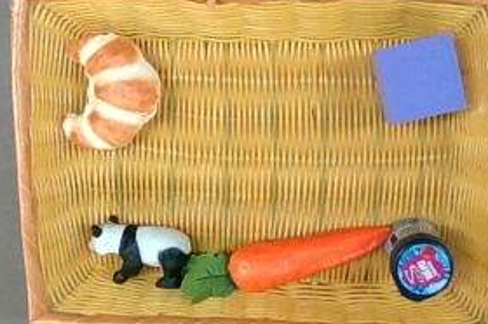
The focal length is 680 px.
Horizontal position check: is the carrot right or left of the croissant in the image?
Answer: Right
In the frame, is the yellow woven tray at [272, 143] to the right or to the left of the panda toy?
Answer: Right
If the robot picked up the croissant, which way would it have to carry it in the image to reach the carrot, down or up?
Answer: Down
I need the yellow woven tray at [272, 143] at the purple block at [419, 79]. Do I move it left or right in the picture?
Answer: Right
